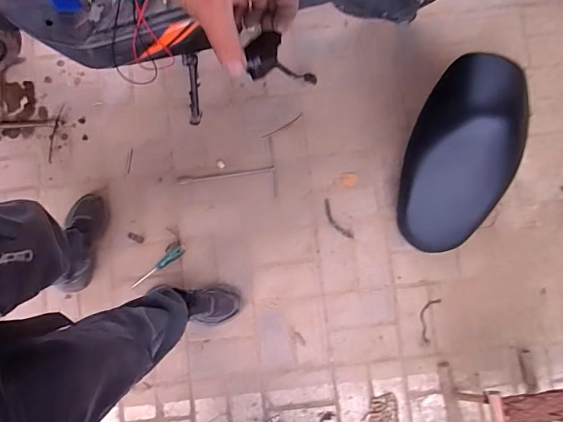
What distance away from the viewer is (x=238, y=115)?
1.226 m

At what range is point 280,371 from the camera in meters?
1.175

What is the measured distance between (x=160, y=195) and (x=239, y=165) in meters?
0.246

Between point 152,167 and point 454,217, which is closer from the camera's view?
point 454,217

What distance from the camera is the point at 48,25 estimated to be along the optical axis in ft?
3.015

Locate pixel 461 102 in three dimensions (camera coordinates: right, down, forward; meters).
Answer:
(0.429, -0.259, 0.991)

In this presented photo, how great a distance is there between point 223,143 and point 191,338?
1.872 ft

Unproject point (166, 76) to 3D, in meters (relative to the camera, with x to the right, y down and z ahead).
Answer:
(-0.336, -0.393, 1.218)

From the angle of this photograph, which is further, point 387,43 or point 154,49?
point 387,43

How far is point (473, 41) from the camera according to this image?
47.84 inches

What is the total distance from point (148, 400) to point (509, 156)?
1155 millimetres

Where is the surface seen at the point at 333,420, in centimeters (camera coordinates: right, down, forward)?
(14.7, 58.5, 116.3)

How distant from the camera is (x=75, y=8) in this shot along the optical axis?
3.042 ft

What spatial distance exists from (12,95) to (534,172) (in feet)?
5.042

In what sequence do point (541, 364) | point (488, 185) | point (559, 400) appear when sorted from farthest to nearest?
point (541, 364) > point (488, 185) > point (559, 400)

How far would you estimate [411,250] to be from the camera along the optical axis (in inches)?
46.25

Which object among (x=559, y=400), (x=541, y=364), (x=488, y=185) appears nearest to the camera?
(x=559, y=400)

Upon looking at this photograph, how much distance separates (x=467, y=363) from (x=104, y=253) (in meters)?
1.071

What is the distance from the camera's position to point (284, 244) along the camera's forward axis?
118.9 cm

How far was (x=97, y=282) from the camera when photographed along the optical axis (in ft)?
3.909

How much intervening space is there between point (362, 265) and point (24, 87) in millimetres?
1128

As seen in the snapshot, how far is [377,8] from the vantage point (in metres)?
0.976
